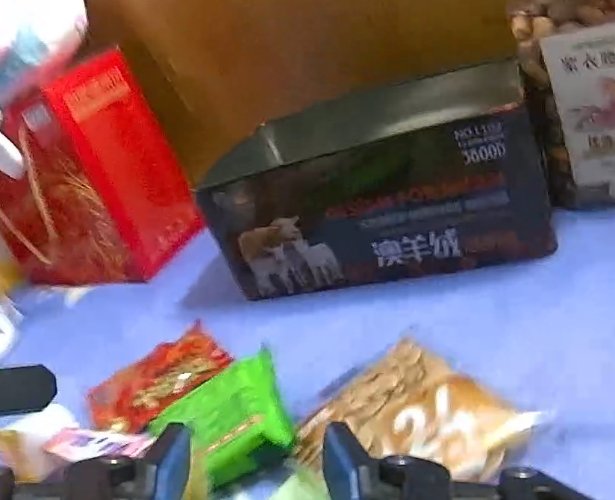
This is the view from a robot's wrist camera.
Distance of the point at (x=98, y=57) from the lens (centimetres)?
45.2
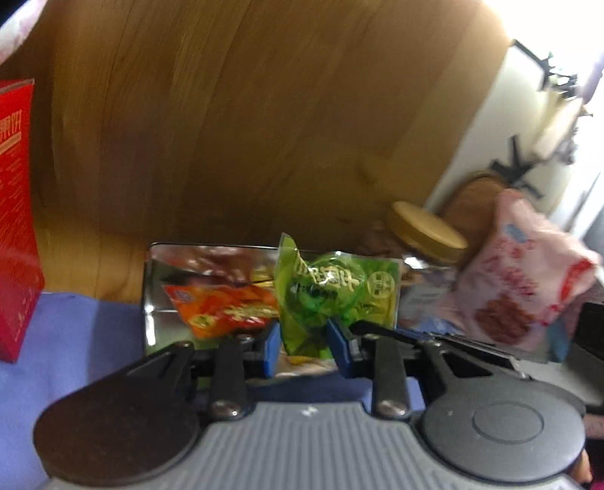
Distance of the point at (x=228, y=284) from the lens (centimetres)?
18.8
